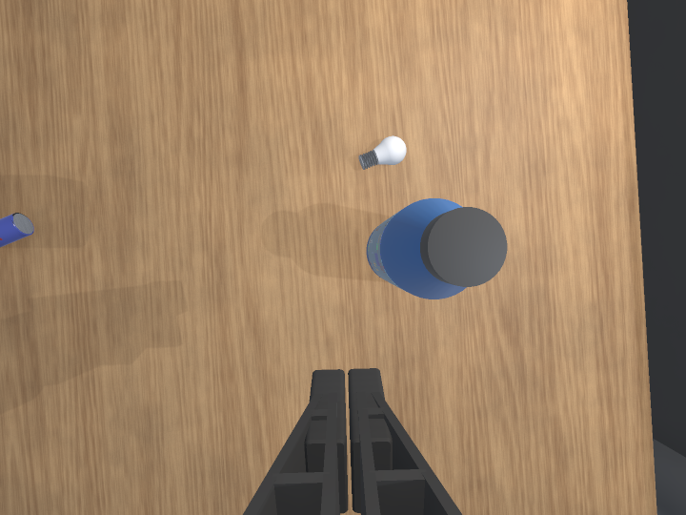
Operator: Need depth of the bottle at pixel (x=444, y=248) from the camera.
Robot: I'd estimate 14.1 centimetres.
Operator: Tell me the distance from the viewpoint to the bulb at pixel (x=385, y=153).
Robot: The camera is 28.0 centimetres from the bulb at pixel (x=385, y=153).
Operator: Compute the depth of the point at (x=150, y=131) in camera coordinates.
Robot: Roughly 29.5 centimetres from the viewpoint.
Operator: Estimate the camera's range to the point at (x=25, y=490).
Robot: Somewhere near 29.5 centimetres.
